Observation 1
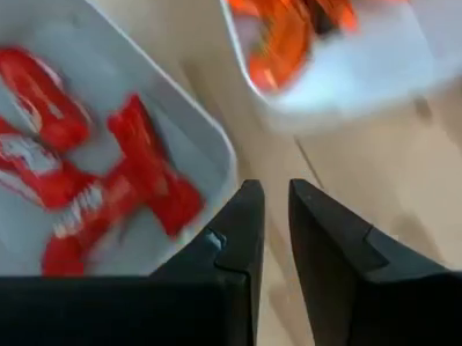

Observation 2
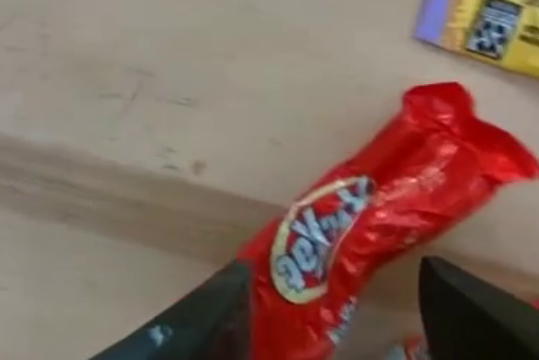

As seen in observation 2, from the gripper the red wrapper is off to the right.
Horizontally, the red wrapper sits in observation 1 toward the left.
